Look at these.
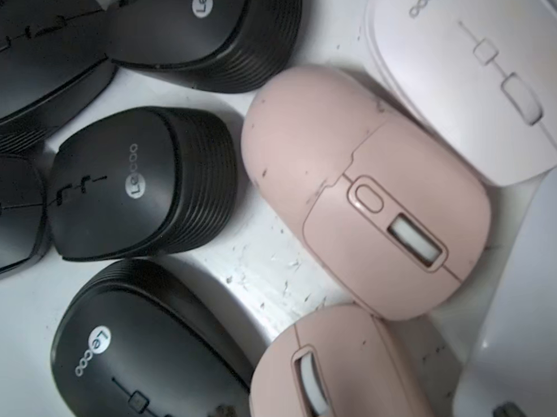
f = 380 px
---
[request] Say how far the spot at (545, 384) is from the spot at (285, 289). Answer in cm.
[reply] 10.3 centimetres
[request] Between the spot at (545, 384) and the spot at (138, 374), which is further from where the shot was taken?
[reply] the spot at (138, 374)
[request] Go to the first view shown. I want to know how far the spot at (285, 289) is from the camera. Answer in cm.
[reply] 16.8 centimetres
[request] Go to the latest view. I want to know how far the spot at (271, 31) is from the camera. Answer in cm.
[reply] 16.1 centimetres
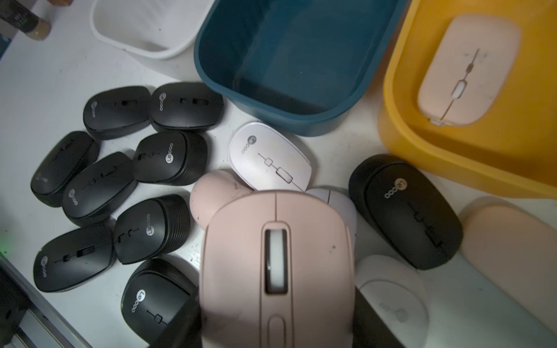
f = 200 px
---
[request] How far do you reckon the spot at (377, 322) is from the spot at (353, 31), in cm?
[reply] 26.2 centimetres
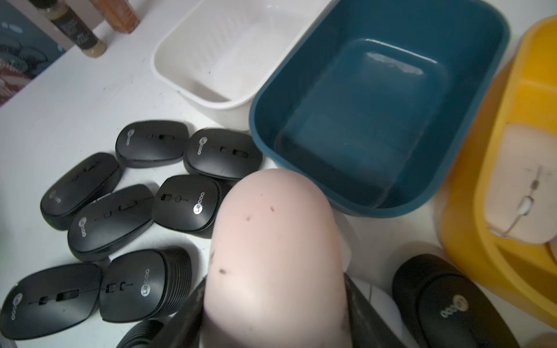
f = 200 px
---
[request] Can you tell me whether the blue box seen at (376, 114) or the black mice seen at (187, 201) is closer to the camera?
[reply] the black mice
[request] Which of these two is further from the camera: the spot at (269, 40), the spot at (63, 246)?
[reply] the spot at (269, 40)
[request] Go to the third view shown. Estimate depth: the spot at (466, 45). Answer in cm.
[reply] 21.0 centimetres
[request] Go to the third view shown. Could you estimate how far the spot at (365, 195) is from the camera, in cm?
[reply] 19.9 centimetres
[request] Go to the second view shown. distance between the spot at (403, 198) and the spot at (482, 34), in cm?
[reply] 15.4 centimetres
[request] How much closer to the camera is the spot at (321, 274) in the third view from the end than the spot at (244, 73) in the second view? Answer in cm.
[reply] 7.9 centimetres
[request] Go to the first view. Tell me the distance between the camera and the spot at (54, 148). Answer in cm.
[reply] 22.9 centimetres
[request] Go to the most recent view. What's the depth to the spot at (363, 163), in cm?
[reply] 21.3 centimetres
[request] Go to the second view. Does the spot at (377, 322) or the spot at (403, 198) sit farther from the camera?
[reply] the spot at (403, 198)
